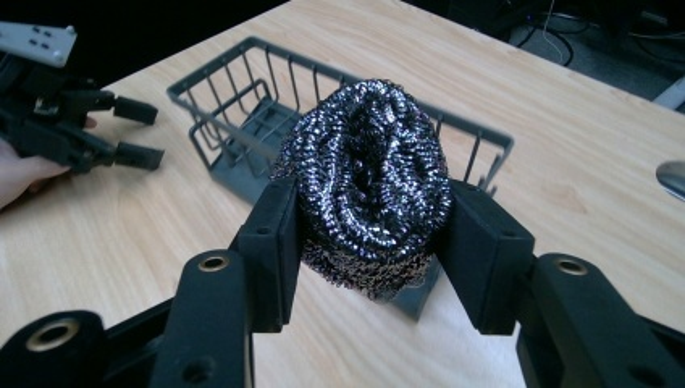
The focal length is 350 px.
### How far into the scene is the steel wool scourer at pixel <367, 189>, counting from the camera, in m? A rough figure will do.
0.10 meters

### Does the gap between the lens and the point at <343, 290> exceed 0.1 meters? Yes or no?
yes

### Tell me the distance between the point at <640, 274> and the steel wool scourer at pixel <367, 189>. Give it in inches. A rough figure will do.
10 inches

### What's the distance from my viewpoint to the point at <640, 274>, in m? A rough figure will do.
0.25 meters

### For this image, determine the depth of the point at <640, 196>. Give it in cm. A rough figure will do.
29 centimeters

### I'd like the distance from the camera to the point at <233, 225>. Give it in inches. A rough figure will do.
12 inches

